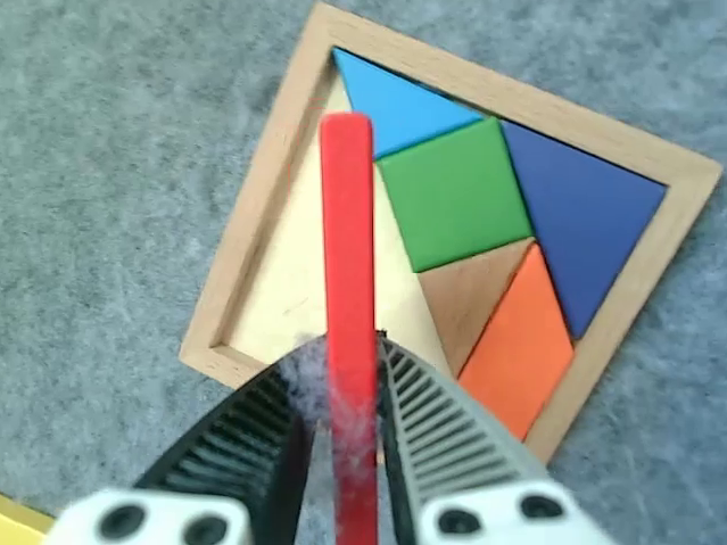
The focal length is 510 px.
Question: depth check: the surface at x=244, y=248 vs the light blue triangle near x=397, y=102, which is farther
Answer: the surface at x=244, y=248

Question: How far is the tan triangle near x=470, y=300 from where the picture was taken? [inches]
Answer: 5.7 inches

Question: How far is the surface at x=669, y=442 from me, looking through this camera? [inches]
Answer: 5.9 inches

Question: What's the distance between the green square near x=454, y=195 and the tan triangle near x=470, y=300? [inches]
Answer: 1.2 inches

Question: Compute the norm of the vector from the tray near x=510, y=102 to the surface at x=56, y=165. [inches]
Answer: 5.9 inches

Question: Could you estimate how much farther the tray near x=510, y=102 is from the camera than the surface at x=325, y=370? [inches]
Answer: 0.9 inches

